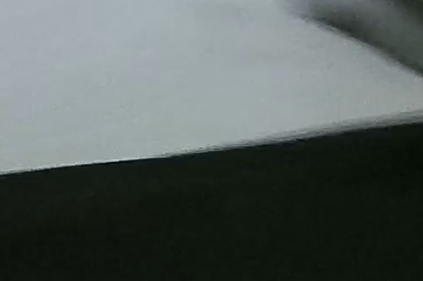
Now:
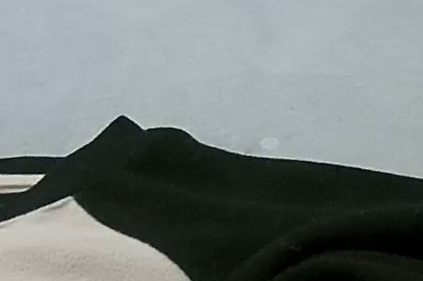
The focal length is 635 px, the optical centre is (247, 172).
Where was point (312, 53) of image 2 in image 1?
[27, 54]
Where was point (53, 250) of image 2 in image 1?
out of view
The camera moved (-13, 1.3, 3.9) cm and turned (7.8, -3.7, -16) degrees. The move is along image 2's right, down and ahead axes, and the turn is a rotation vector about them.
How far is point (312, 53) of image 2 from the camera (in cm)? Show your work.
Match in image 1: (27, 54)
Lens distortion: too large to triangulate
Depth ~ 34.8 cm
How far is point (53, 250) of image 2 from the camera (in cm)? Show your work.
Match in image 1: out of view, so can't triangulate
Depth ~ 19.3 cm
